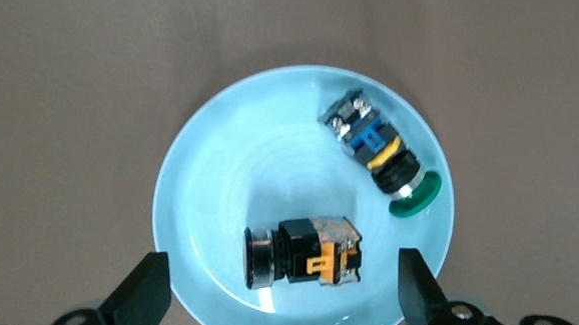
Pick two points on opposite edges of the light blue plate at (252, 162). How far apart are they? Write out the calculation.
Physical size ≈ 18.4 cm
Opposite edges: (153, 207), (453, 207)
Size in the image = 453 − 153 = 300 px
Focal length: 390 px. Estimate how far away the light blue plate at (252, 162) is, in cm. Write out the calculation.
Depth = focal length × physical size / size in the image = 390 × 18.4 / 300 = 23.9 cm
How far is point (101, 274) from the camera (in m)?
0.246
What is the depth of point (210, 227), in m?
0.248
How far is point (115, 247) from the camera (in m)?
0.246
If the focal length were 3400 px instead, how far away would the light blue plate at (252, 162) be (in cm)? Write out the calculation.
Depth = focal length × physical size / size in the image = 3400 × 18.4 / 300 = 208.5 cm
